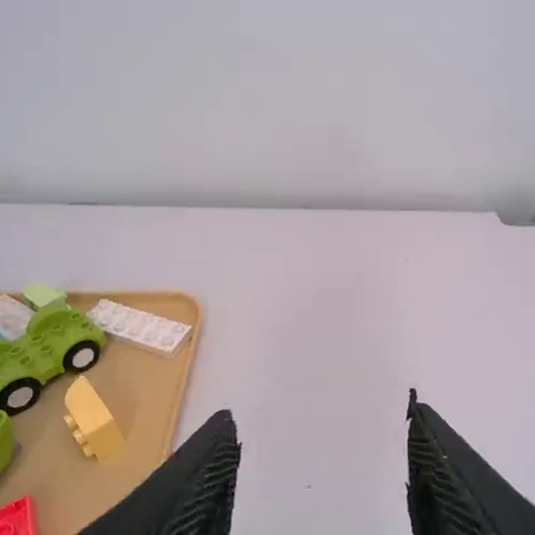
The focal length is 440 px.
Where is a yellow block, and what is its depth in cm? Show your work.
Pixel: (94, 419)
Edges: (70, 387), (111, 456)
Size in the image = sqrt((111 - 70)^2 + (456 - 387)^2) = 80 px
Physical size: about 5.5 cm
Distance = focal length * physical size / size in the image = 440 * 5.5 / 80 = 30.2 cm
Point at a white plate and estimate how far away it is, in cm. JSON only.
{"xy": [142, 326], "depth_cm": 37.7}
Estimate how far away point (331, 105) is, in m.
0.500
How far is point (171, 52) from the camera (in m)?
0.467
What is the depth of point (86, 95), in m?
0.496
